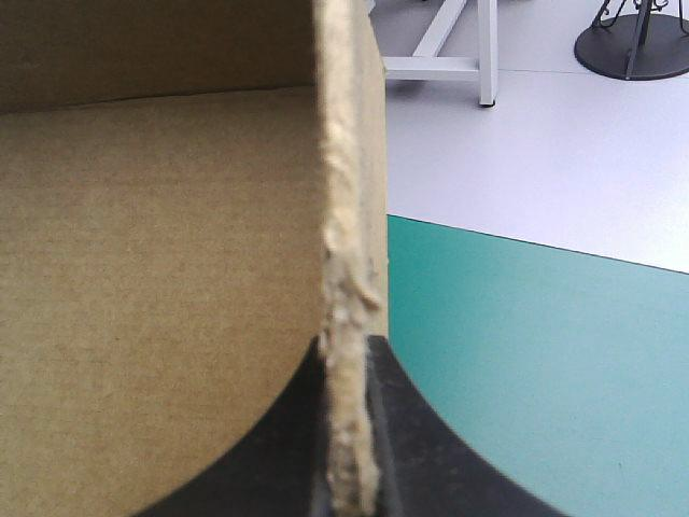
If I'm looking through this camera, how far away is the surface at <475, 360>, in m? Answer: The camera is 0.523m from the surface at <475, 360>.
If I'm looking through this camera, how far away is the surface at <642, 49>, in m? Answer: The camera is 2.212m from the surface at <642, 49>.
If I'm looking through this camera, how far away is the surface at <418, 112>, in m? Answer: The camera is 2.243m from the surface at <418, 112>.
